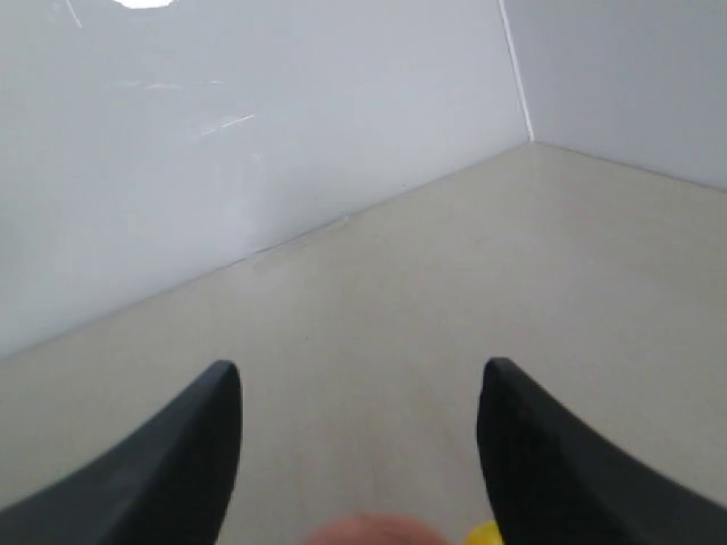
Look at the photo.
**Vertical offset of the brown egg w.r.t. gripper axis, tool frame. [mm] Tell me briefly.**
I'd say 123 millimetres down.

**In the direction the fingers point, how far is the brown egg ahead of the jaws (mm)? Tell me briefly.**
82 millimetres in the pointing direction.

